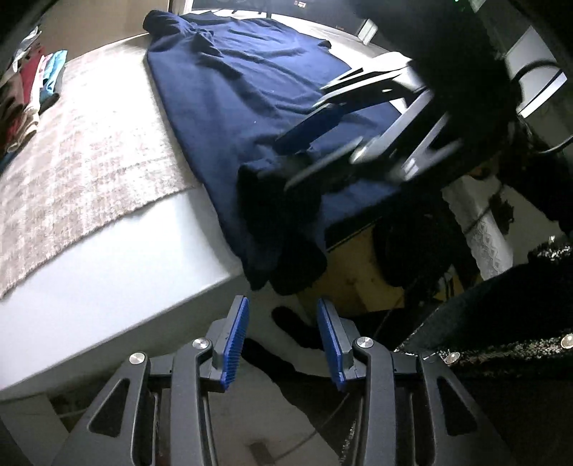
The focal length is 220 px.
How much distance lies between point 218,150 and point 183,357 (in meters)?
0.169

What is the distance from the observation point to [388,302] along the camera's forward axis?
70.3 centimetres

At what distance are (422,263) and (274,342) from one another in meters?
0.676

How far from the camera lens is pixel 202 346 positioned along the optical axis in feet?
0.235

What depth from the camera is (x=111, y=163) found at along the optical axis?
0.138m

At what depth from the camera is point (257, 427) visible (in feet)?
2.202

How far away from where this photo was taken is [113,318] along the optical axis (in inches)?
4.34

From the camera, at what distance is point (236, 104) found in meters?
0.209

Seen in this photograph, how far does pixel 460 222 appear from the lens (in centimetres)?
82.1

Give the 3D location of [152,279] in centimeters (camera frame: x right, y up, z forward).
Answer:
(-9.3, -2.7, 13.3)

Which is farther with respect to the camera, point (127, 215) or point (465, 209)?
point (465, 209)

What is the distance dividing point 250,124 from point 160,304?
0.612ft

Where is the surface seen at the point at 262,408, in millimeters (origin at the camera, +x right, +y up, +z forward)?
(-91, -682, 707)

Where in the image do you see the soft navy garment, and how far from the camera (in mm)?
[244,93], 221 mm

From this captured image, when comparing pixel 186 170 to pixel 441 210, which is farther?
pixel 441 210

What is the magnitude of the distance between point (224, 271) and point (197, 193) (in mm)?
68

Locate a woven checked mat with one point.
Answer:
(90, 151)

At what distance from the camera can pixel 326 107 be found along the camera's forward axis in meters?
0.138

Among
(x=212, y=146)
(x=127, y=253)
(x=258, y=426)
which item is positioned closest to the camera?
(x=127, y=253)
